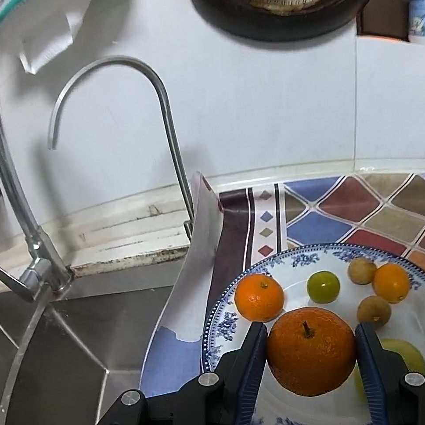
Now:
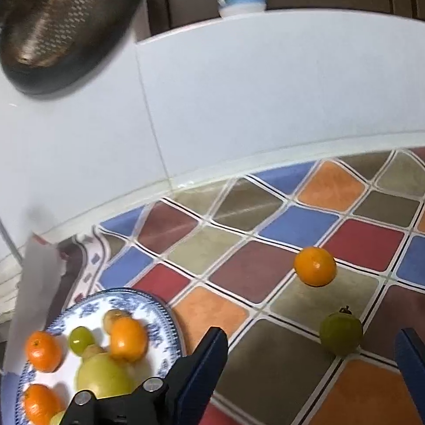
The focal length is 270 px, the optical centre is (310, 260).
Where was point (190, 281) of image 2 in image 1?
[405, 247]
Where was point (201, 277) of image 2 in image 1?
[412, 244]
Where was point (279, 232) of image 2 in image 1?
out of view
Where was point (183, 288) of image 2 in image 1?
[402, 250]
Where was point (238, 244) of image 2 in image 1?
out of view
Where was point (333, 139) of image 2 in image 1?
out of view
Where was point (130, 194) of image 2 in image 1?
[314, 164]
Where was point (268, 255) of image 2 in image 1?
out of view
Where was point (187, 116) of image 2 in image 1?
[384, 114]
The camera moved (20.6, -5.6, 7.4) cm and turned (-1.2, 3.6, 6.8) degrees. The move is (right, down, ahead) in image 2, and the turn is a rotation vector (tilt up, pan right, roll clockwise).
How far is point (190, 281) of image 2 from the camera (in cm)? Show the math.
Match in image 1: (405, 247)
Lens distortion: too large to triangulate
Estimated depth ≈ 24.1 cm
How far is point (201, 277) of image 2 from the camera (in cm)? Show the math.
Match in image 1: (412, 244)
Lens distortion: too large to triangulate
Estimated depth ≈ 24.4 cm
